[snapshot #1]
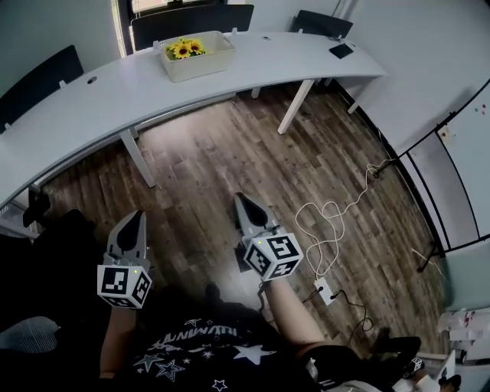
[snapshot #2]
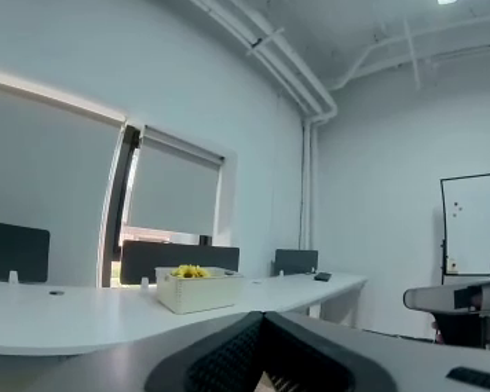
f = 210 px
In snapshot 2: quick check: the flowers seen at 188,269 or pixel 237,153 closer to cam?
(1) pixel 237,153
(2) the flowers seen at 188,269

2

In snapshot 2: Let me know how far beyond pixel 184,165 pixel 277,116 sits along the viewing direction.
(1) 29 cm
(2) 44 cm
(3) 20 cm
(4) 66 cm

4

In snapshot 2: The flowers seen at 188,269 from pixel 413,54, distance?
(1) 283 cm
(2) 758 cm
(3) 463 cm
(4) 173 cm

1

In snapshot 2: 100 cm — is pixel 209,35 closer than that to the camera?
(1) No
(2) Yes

1

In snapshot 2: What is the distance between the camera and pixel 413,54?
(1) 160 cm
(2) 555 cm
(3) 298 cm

1

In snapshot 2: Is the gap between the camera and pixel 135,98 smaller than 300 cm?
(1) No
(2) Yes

2

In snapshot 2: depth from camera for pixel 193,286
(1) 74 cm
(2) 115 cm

1

